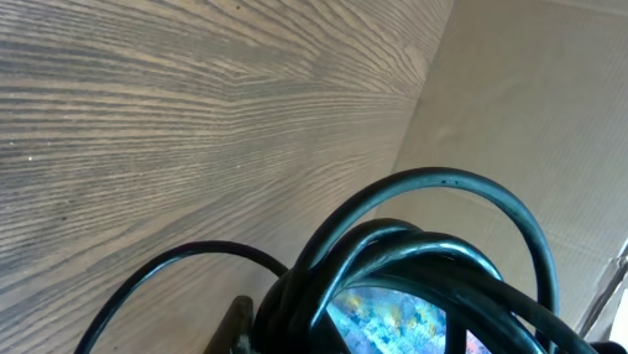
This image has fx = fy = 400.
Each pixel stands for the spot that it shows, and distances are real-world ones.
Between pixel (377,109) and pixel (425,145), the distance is 0.298 m.
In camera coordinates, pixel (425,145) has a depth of 0.845 m.
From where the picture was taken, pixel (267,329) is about 0.083 m away.
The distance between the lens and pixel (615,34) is 0.693 m.
